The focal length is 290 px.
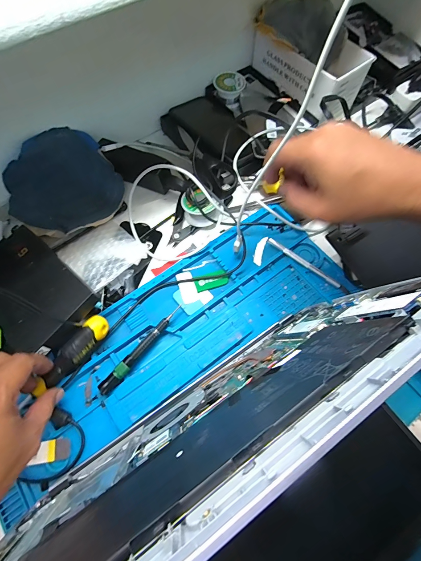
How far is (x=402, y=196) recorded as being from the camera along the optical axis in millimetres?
233

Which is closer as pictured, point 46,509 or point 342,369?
point 342,369

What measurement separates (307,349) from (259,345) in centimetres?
13.5

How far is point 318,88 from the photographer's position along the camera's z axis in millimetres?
441

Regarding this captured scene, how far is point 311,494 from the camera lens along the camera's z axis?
353 millimetres

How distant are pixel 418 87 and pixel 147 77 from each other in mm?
455

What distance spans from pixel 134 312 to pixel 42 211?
0.209m

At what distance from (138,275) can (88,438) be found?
0.202 meters

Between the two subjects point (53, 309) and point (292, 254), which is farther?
point (292, 254)

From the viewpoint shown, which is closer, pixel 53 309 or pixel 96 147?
pixel 53 309

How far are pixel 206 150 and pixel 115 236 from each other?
0.186 metres

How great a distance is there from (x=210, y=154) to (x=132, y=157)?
116 millimetres

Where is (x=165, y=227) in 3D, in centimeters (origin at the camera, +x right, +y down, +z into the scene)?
(-6.8, -7.9, 42.8)

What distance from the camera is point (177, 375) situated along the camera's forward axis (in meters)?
0.333

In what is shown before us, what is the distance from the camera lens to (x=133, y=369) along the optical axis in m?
0.343

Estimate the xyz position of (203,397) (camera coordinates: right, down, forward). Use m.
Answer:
(-0.006, 0.106, 0.259)

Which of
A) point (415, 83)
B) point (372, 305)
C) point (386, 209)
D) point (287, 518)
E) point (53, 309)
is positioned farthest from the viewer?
point (415, 83)

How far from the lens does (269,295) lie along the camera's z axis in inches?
15.05

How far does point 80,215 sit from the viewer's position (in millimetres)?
411

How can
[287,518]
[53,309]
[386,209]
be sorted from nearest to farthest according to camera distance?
1. [386,209]
2. [53,309]
3. [287,518]

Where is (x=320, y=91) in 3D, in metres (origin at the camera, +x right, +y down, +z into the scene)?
(0.169, -0.292, 0.441)

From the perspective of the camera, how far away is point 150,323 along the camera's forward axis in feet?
1.192

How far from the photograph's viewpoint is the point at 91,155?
0.415 m
